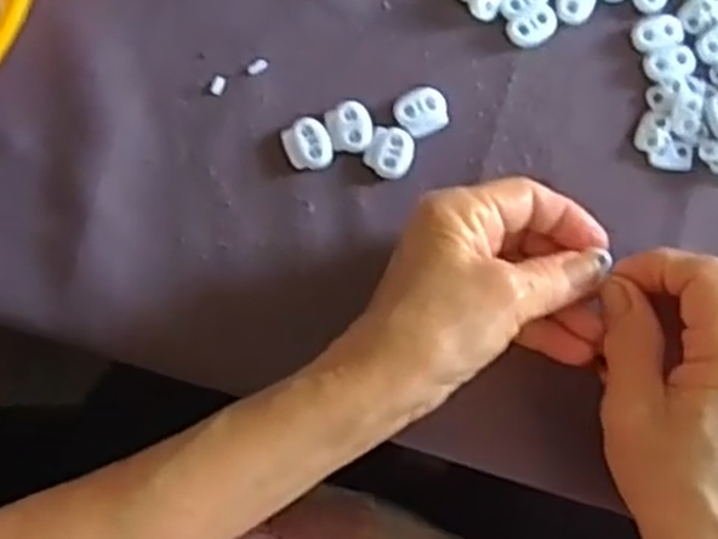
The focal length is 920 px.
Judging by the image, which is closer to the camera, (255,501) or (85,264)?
(255,501)

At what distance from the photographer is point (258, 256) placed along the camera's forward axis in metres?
0.405

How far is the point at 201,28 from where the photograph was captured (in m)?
0.422

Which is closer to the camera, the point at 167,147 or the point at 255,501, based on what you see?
the point at 255,501

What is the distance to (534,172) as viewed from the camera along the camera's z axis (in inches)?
16.19

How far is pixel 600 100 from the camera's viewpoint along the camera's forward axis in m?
0.418

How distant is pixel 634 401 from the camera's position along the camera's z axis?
34.9 cm

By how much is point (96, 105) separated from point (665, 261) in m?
0.252

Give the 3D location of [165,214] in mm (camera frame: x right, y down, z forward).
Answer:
(-85, -24, 407)

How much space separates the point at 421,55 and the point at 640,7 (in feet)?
0.338

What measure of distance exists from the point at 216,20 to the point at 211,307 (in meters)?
0.132

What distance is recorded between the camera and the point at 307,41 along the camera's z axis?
1.376 ft

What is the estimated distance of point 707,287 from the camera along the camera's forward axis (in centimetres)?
34.3

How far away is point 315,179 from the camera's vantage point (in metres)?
0.408

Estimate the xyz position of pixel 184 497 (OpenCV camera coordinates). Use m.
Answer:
(-0.061, 0.079, 0.324)

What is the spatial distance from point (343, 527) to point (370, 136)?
174 mm

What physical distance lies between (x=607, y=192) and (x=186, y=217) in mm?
187

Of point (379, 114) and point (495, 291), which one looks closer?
point (495, 291)

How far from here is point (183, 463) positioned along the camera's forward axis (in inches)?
12.74

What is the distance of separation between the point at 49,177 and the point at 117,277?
0.178ft

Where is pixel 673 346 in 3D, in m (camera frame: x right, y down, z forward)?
(0.121, 0.030, 0.353)
